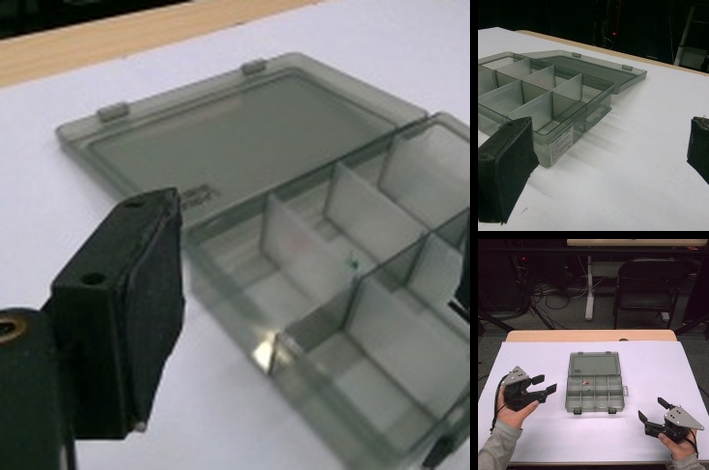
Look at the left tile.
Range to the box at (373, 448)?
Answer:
18 cm
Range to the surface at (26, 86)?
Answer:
39 cm
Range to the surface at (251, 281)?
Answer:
28 cm
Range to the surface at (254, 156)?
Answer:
34 cm
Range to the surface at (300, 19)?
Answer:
50 cm
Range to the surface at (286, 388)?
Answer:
23 cm
